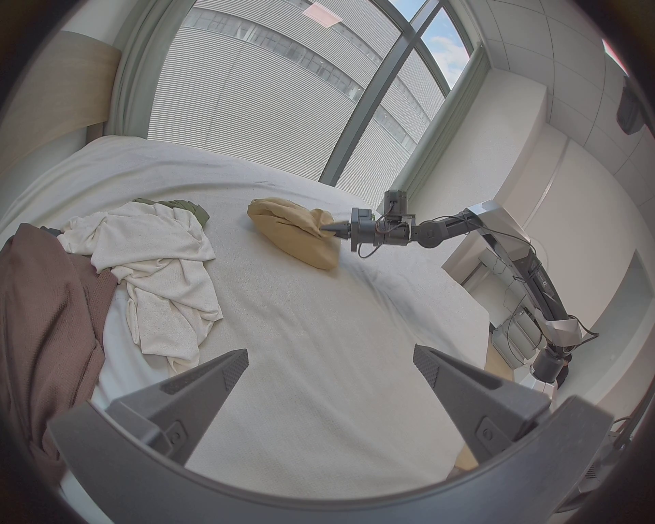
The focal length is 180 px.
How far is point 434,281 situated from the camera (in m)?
0.716

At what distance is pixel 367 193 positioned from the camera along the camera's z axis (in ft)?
5.546

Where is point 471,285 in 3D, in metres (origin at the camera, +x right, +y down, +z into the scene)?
(1.842, 0.290, 1.862)

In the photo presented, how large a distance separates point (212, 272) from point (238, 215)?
0.683 feet

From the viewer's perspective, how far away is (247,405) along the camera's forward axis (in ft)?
0.472

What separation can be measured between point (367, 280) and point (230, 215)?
0.382 meters

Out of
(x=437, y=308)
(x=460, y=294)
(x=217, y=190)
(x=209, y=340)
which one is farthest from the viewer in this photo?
(x=460, y=294)

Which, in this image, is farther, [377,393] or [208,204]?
[208,204]

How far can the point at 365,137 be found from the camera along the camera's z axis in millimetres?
1258

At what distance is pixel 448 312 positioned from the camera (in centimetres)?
54.8

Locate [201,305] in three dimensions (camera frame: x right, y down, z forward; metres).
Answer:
(-0.154, 0.053, 0.184)

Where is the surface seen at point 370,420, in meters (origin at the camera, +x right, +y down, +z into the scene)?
(0.057, 0.208, 0.181)

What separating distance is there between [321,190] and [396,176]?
112.0 centimetres

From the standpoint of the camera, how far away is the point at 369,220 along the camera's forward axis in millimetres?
390

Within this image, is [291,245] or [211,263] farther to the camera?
[291,245]

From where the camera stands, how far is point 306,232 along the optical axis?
14.84 inches

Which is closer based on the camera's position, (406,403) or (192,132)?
(406,403)

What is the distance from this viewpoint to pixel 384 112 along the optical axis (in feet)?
3.779

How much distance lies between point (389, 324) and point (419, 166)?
6.064 feet

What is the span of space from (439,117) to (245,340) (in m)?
2.248

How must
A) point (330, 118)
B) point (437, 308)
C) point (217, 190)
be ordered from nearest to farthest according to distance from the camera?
1. point (217, 190)
2. point (437, 308)
3. point (330, 118)

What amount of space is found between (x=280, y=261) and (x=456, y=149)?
2275 mm

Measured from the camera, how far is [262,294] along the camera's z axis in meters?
0.272
